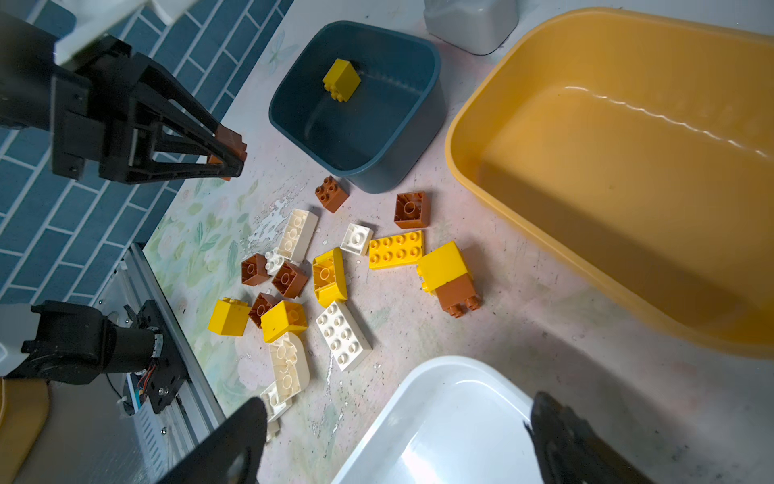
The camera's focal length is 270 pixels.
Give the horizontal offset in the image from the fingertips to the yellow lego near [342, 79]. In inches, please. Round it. 3 inches left
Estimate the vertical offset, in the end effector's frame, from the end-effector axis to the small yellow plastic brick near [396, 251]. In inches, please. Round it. 2 inches down
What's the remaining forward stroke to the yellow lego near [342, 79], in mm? Roughly 397 millimetres
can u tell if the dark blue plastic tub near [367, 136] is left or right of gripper Left
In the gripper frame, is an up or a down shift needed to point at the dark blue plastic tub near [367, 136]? Up
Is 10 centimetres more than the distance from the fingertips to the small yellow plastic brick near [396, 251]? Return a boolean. False
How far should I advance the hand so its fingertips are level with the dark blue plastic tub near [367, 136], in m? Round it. Roughly 0.34 metres
